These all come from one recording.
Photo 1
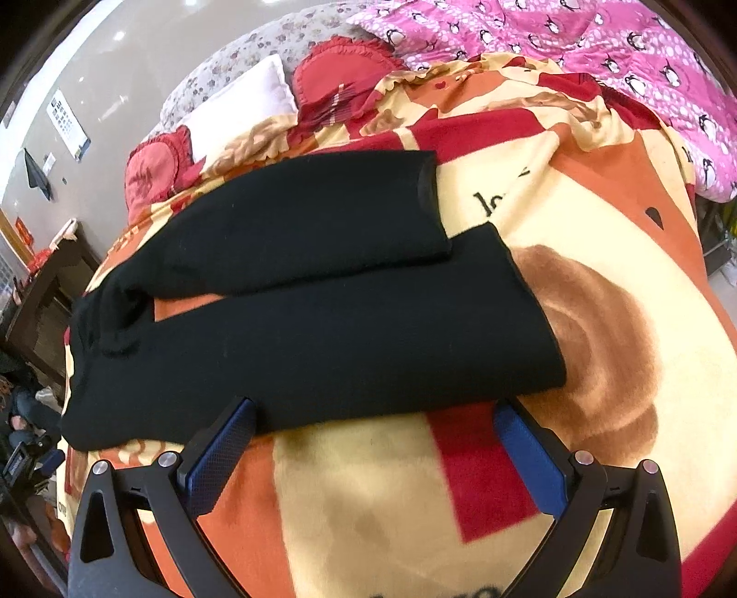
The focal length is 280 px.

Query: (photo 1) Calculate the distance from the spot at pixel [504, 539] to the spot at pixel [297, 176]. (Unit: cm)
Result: 25.6 cm
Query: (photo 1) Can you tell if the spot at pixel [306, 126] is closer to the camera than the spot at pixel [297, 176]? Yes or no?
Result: No
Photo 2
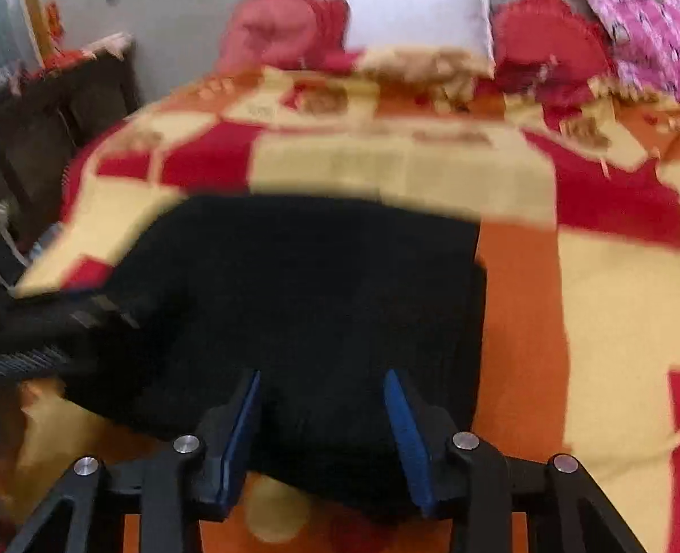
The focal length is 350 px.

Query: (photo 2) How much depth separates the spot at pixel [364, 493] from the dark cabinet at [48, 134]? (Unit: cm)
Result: 149.3 cm
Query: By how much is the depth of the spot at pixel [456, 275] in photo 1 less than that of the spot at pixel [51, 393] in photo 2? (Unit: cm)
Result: 4.1 cm
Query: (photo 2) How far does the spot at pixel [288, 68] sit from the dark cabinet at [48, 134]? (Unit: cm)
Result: 211.9 cm
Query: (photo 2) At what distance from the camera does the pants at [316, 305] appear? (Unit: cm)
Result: 14.6 cm
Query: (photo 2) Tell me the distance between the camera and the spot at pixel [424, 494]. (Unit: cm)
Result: 6.4 cm
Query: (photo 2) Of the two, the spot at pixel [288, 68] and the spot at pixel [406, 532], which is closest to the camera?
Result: The spot at pixel [406, 532]
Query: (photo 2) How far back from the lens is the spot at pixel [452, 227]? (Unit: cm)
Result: 15.2 cm
